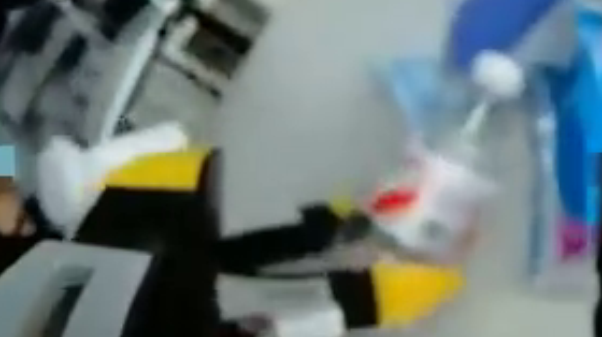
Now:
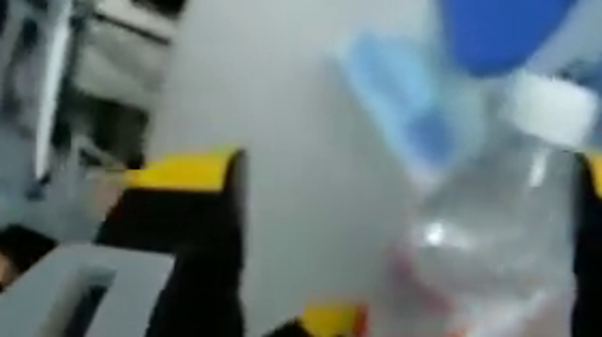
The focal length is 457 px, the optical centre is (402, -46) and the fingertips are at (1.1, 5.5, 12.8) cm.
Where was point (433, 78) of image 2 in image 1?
[441, 76]
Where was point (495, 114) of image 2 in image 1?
[472, 93]
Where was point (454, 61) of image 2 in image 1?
[455, 65]
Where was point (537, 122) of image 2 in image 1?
[483, 70]
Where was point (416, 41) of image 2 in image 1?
[432, 58]
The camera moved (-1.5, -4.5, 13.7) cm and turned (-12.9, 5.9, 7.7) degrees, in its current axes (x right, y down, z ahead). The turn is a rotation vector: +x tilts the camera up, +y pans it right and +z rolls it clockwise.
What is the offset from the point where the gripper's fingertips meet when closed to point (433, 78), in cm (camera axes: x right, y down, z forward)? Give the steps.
Same point in image 1: (441, 76)
Lens distortion: small
With the camera's turn undone = (441, 76) rotated by (12.9, -5.9, -7.7) degrees = (402, -33)
Shift in y = -33 - 78 = -111 px
Pixels from centre = -33 - (-46) = 13 px
Depth = (focal length · move down - pixels from centre · move ahead) / shift = (457 · (-4.5) - 13 · 13.7) / (-111) = (-2056.5 - 178.1) / (-111) = -2234.6 / (-111) = 20.1 cm
Right of the camera = (x - centre x) · depth / focal length = (433 - 402) · 20.1 / 457 = 1.4 cm
Down from the camera = (y - centre y) · depth / focal length = (78 - (-46)) · 20.1 / 457 = 5.5 cm
From the fingertips = (right, down, depth) - fingertips = (1.4, 5.5, 20.1) - (1.1, 5.5, 12.8) = (0.3, 0.0, 7.3) cm
Between the fingers? no
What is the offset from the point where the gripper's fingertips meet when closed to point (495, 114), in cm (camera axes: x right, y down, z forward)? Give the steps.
Same point in image 1: (472, 93)
Lens distortion: small
With the camera's turn undone = (472, 93) rotated by (12.9, -5.9, -7.7) degrees = (433, -22)
Shift in y = -22 - 114 = -136 px
Pixels from centre = -22 - (-46) = 24 px
Depth = (focal length · move down - pixels from centre · move ahead) / shift = (457 · (-4.5) - 24 · 13.7) / (-136) = (-2056.5 - 328.8) / (-136) = -2385.3 / (-136) = 17.5 cm
Right of the camera ≈ 3.8 cm
Down from the camera ≈ 6.6 cm
From the fingertips = (right, down, depth) - fingertips = (3.8, 6.6, 17.5) - (1.1, 5.5, 12.8) = (2.7, 1.1, 4.7) cm
Between the fingers? no
